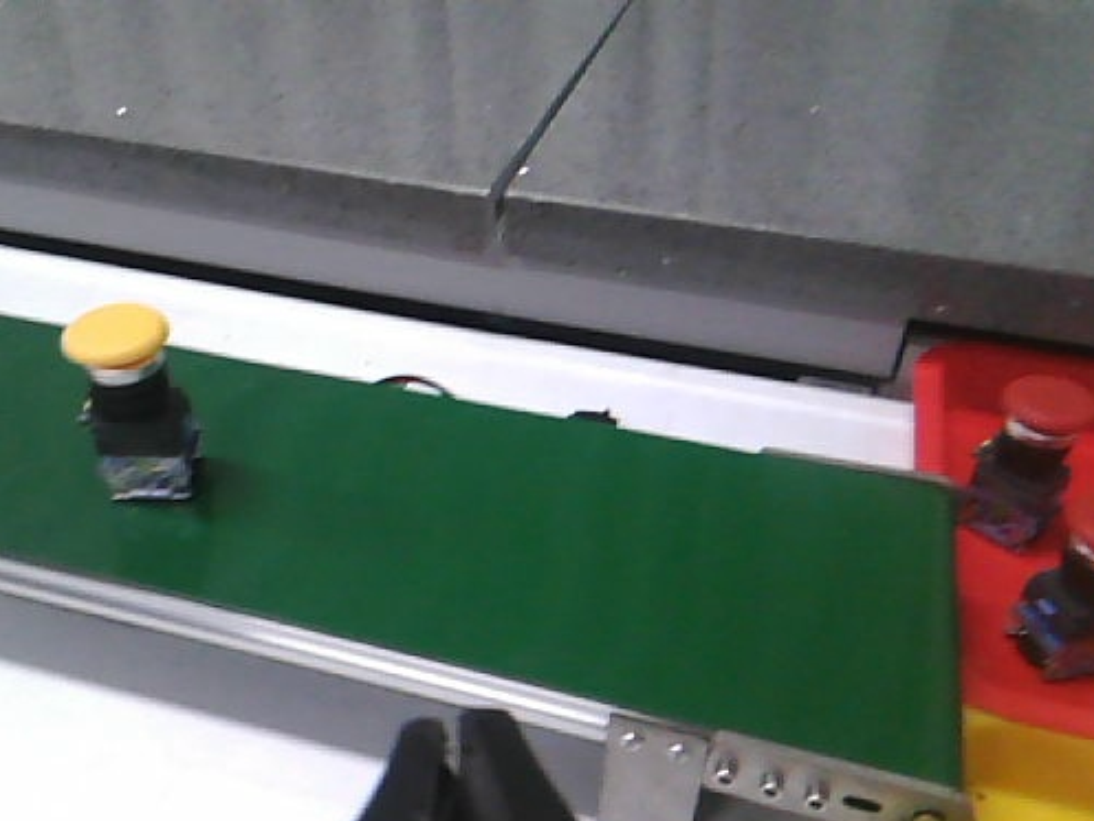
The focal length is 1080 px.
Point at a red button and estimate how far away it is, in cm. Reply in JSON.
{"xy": [1051, 406], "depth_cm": 46.1}
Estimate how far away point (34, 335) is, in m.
0.53
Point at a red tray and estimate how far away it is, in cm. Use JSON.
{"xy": [963, 379], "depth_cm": 57.0}
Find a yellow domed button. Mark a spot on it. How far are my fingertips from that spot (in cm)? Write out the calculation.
Where the fingertips would meet: pixel (476, 800), depth: about 11.7 cm
Yellow domed button: pixel (115, 335), depth: about 40.1 cm
Ahead = object depth - fingertip depth = 40.1 - 11.7 = 28.4 cm
Right of the fingertips: about -12.6 cm
Down from the fingertips: about -9.4 cm
Total distance = sqrt(ahead^2 + right^2 + down^2) = sqrt(28.4^2 + (-12.6)^2 + (-9.4)^2) = 32.5 cm
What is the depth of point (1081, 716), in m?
0.40
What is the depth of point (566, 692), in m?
0.37
